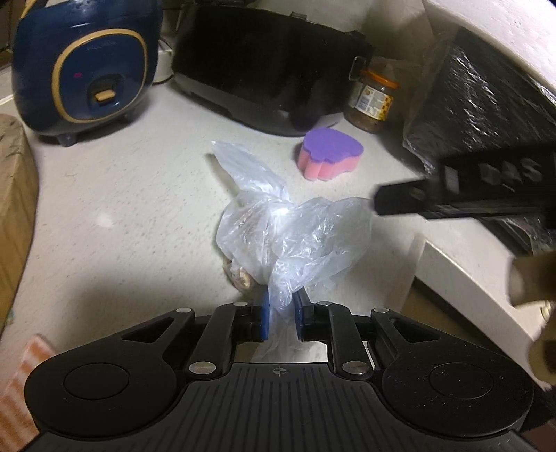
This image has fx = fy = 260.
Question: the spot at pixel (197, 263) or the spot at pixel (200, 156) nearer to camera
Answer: The spot at pixel (197, 263)

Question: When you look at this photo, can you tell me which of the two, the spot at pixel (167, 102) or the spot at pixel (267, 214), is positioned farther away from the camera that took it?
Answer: The spot at pixel (167, 102)

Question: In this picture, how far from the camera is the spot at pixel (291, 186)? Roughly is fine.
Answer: 28 cm

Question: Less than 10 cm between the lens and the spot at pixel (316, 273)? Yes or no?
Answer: No

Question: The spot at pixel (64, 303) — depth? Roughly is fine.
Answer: 13 cm

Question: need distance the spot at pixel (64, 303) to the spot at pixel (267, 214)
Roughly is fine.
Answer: 16 cm

